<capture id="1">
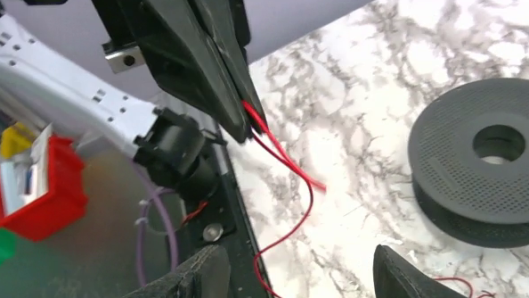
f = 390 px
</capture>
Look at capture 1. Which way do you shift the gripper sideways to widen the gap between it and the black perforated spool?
left
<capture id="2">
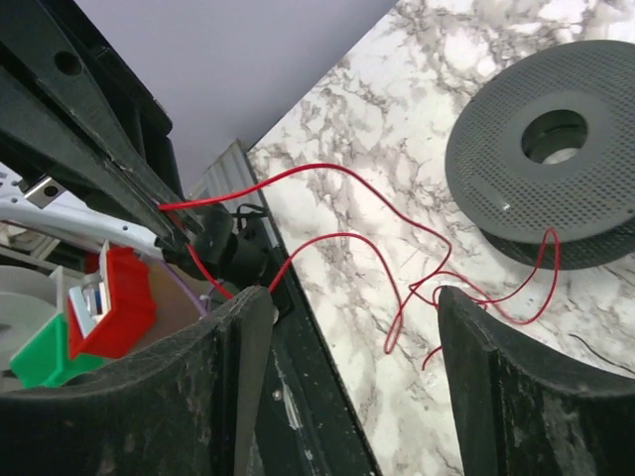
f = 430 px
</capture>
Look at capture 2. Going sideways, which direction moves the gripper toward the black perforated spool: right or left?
right
